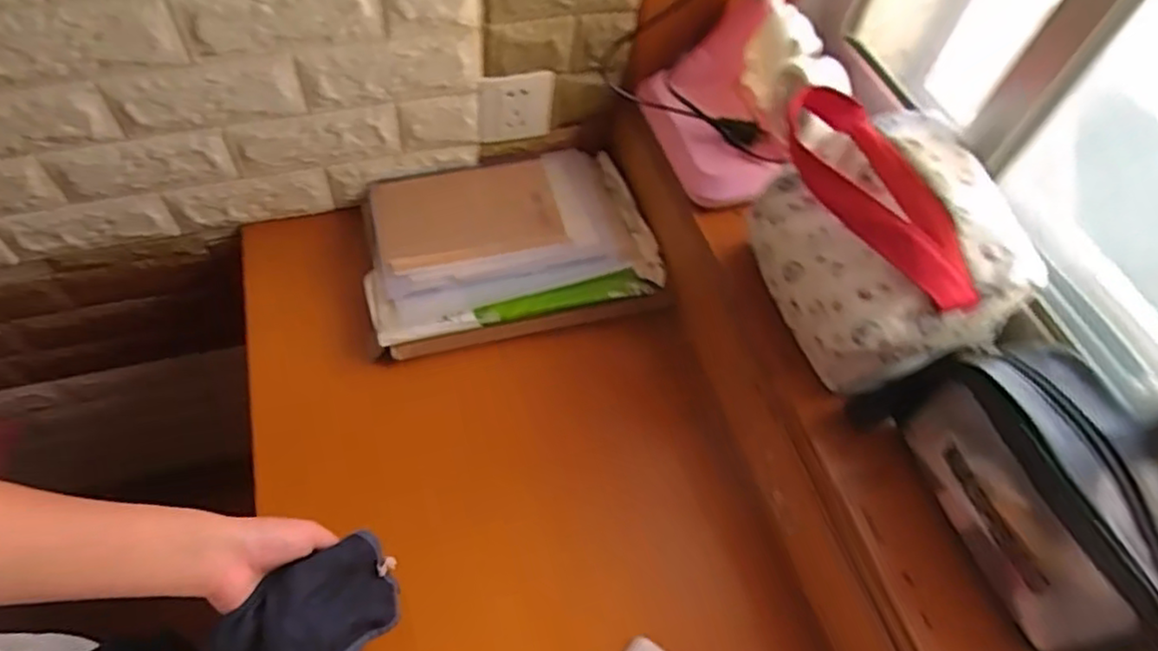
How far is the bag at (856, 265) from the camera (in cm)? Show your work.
Endpoints: (807, 86), (967, 349)
True span ≈ 26.6 cm
Span in pixels = √((967 − 807)² + (349 − 86)²) = 308 px
Focal length ≈ 680 px
Distance = focal length × true span ÷ span in pixels = 680 × 26.6 ÷ 308 = 58.7 cm
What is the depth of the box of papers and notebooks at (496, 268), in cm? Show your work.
Endpoints: (364, 289), (650, 228)
True span ≈ 35.0 cm
Span in pixels = √((650 − 364)² + (289 − 228)²) = 292 px
Distance = focal length × true span ÷ span in pixels = 680 × 35.0 ÷ 292 = 81.5 cm
